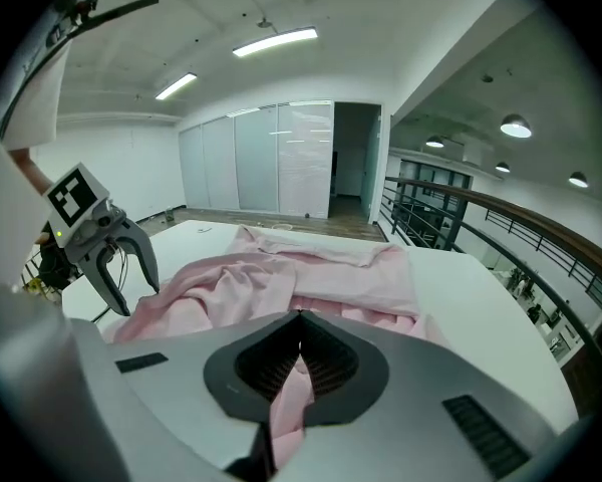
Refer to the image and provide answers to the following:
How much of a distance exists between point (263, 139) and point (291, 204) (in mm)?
1580

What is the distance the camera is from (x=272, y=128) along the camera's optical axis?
274.8cm

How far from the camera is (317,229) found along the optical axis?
8.234ft

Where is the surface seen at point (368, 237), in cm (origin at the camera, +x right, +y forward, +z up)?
(104.9, 225.0, 5.4)

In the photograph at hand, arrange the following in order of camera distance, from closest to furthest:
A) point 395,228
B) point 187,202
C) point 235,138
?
point 395,228 → point 235,138 → point 187,202

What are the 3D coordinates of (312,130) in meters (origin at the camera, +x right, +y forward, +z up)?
(0.229, 2.614, 2.190)

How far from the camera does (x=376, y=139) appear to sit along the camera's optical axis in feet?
8.009

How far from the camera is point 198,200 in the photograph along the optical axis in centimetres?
398.3

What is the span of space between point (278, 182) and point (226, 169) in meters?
1.452

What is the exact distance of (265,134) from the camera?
9.287 feet

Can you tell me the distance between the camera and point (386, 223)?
2609 millimetres

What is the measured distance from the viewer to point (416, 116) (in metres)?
3.382

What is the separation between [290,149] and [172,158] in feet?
12.135

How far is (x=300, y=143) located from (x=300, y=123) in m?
0.415

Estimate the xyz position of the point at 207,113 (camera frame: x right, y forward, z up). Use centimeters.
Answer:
(-239.3, 284.3, 324.4)

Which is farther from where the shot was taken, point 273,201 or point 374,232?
point 273,201

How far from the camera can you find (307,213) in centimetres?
329.1

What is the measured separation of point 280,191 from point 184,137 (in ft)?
11.509

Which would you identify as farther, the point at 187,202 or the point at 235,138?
the point at 187,202

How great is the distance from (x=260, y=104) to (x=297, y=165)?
5.284 feet

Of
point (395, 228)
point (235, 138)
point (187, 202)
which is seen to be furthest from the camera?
point (187, 202)

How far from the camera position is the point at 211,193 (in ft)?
12.299

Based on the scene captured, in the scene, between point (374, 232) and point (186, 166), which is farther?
point (186, 166)
